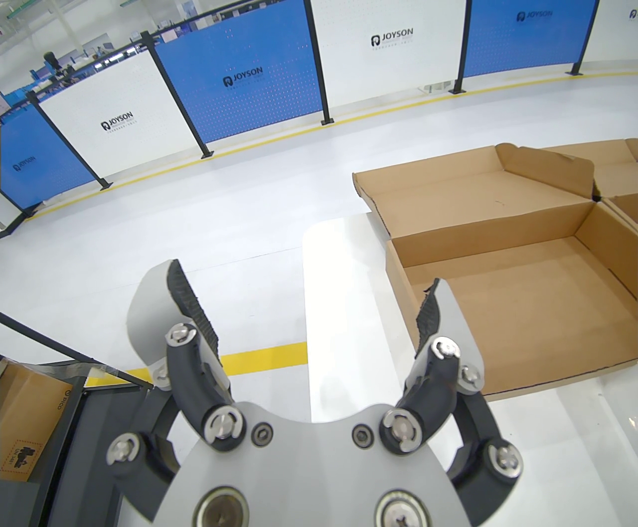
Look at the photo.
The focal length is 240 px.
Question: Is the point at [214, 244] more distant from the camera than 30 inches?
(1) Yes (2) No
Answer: 1

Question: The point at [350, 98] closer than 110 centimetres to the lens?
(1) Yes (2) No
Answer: 2

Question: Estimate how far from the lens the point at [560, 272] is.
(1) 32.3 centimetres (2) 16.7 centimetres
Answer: 1

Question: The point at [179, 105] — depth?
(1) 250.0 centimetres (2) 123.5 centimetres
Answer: 1

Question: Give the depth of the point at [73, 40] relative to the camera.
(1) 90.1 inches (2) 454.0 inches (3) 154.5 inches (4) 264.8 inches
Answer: 1

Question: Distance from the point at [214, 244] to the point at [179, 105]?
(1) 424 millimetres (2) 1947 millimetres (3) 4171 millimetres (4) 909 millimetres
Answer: 2

